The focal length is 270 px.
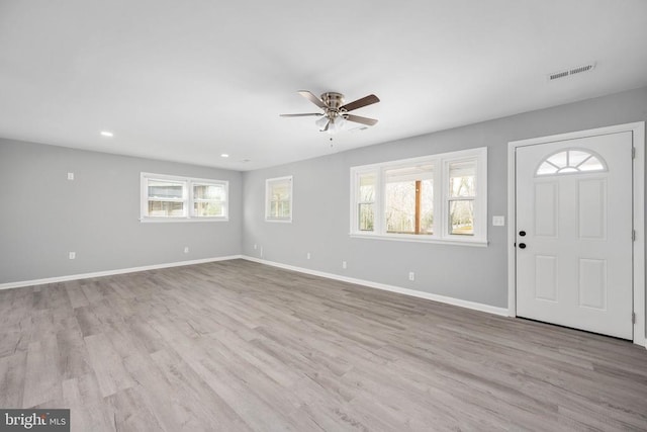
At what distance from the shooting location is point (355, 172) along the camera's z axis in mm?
5246

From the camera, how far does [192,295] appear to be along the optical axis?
14.1 feet

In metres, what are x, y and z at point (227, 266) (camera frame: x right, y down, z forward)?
(-2.41, 1.27, 6.70)

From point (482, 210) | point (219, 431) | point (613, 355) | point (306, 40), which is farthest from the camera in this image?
point (482, 210)

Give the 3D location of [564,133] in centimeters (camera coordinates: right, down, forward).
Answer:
(286, -98, 315)

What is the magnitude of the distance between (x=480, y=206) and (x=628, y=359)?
6.65 feet

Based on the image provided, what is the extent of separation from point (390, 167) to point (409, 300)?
2.27 m

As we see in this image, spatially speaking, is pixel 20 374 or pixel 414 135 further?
pixel 414 135

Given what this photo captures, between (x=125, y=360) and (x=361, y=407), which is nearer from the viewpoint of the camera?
(x=361, y=407)

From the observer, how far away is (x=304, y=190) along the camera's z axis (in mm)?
6250

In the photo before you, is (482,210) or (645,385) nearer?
(645,385)

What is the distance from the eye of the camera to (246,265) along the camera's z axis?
685 cm

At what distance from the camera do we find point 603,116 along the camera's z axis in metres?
2.94

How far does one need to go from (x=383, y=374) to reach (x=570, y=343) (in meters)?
2.14

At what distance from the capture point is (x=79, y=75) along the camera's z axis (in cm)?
253

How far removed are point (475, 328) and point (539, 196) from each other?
1.81 meters

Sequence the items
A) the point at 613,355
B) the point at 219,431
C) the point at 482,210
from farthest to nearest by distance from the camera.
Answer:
the point at 482,210
the point at 613,355
the point at 219,431

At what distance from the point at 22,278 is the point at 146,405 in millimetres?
5152

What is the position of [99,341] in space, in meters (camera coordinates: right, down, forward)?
(-2.30, 1.29, 2.73)

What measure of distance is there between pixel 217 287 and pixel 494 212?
4.59 metres

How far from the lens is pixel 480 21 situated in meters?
1.84

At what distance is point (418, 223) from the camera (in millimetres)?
4445

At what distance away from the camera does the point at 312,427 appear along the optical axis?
1.65m
